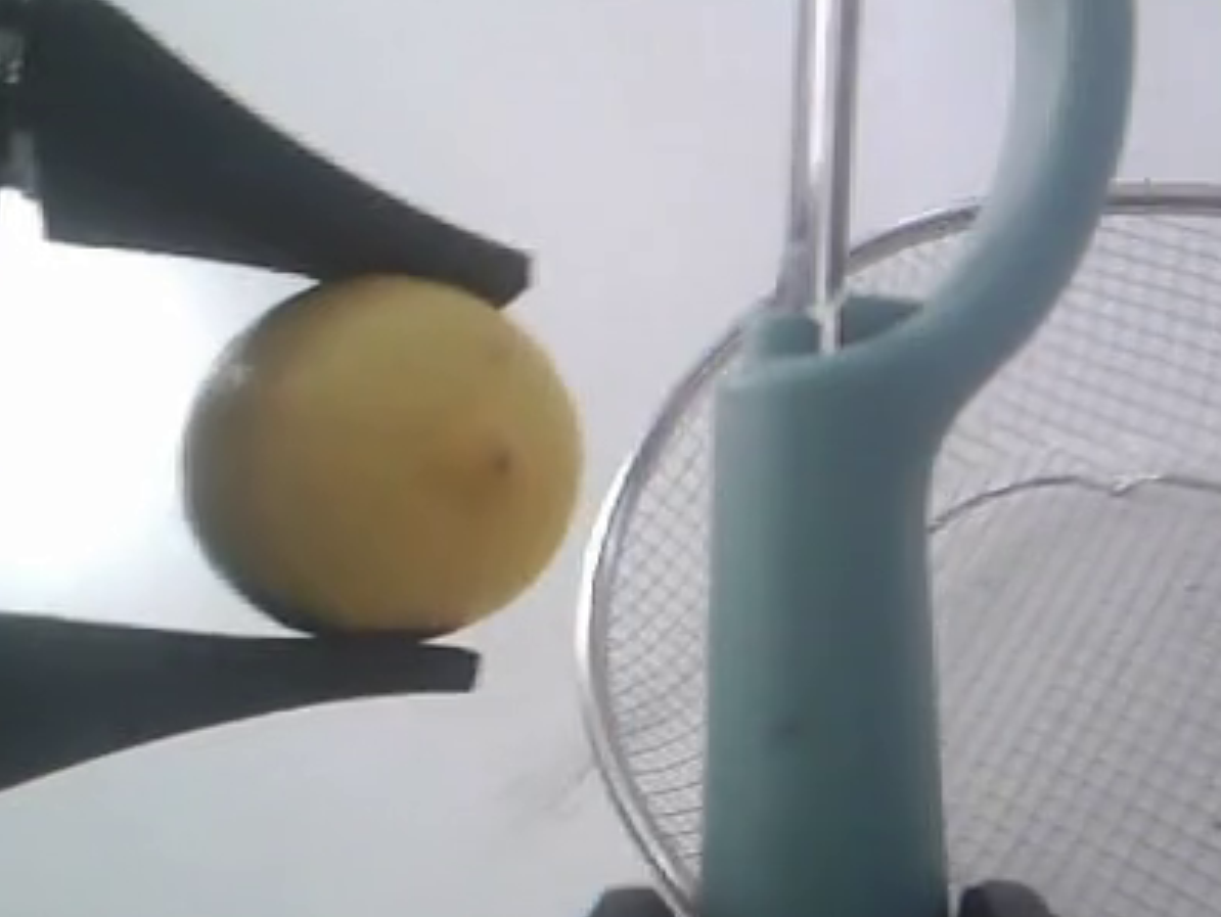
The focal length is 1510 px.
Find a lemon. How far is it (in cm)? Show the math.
Location: (381, 461)
Opposite edges: (185, 447), (580, 463)
Apparent span = sqrt((580 - 185)^2 + (463 - 447)^2) = 395 px
Physical span ≈ 5.7 cm
Depth = focal length * physical span / apparent span = 1510 * 5.7 / 395 = 21.8 cm
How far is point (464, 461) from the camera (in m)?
0.22
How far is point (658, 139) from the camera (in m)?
0.52
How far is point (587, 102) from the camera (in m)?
0.54
